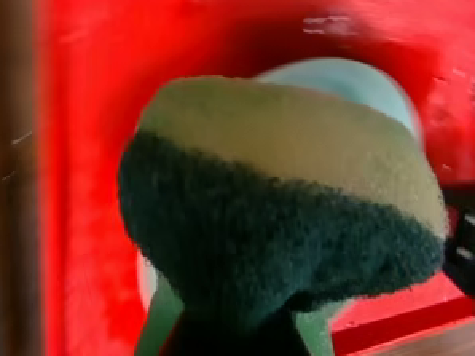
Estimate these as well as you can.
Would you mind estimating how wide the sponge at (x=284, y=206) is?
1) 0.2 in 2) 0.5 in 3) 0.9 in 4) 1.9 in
4)
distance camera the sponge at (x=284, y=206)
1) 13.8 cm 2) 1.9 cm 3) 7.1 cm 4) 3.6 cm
3)
